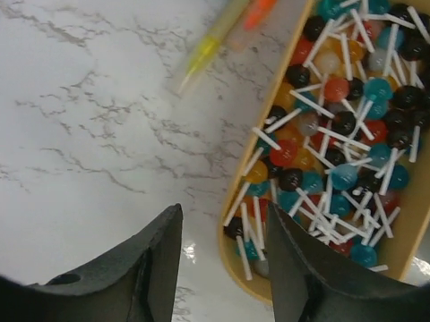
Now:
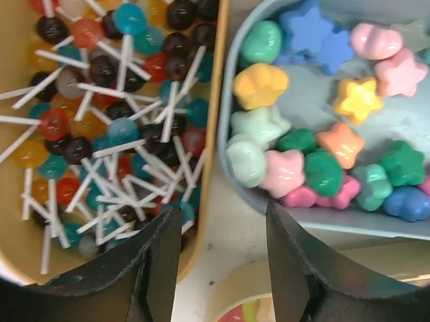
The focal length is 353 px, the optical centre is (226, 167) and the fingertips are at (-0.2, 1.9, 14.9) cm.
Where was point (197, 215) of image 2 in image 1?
[379, 261]
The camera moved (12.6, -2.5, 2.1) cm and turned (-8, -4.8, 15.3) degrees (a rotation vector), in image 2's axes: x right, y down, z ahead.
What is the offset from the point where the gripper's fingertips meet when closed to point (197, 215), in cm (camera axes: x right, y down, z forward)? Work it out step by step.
Match in image 1: (379, 261)
Lens distortion: small
Corrected for the turn = (379, 261) rotated by (8, 4.8, -15.3) degrees = (426, 165)
Disparity in x = 426 - 197 = 229 px
Pixels from centre = 426 - 226 = 200 px
Depth = (focal length * move right - pixels from centre * move ahead) / disparity = (353 * 12.6 - 200 * 2.1) / 229 = (4447.8 - 420) / 229 = 4027.8 / 229 = 17.6 cm
Right of the camera = (x - centre x) * depth / focal length = (197 - 226) * 17.6 / 353 = -1.4 cm
Down from the camera = (y - centre y) * depth / focal length = (215 - 167) * 17.6 / 353 = 2.4 cm
Offset = (right, down, depth) - fingertips = (-1.4, 2.4, 17.6) - (-0.2, 1.9, 14.9) = (-1.2, 0.5, 2.7) cm
Is that point where the fingertips would close? no
